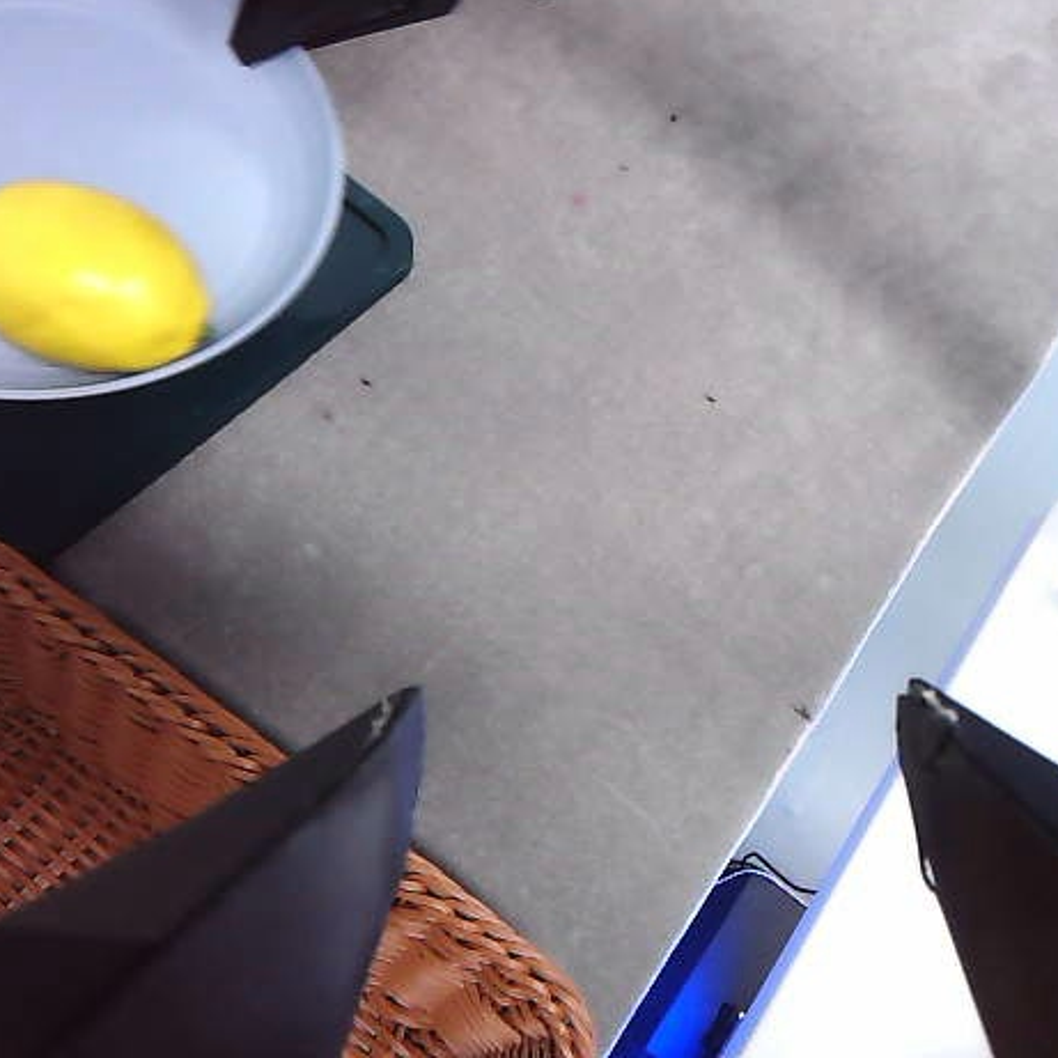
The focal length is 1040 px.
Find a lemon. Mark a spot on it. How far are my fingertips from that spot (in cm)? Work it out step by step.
Where the fingertips would meet: at (664, 719), depth ≈ 13.3 cm
Lemon: at (81, 274), depth ≈ 36.1 cm
Forward = object depth − fingertip depth = 36.1 − 13.3 = 22.8 cm
Right of the fingertips ≈ -20.1 cm
Down from the fingertips ≈ -10.8 cm
Total distance = √(forward² + right² + down²) = √(22.8² + (-20.1)² + (-10.8)²) = 32.3 cm
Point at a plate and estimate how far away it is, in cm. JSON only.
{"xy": [122, 95], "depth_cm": 41.1}
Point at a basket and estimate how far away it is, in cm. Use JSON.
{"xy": [74, 760], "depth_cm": 37.8}
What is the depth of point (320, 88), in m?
0.421
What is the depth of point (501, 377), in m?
0.502
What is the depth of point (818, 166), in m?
0.621
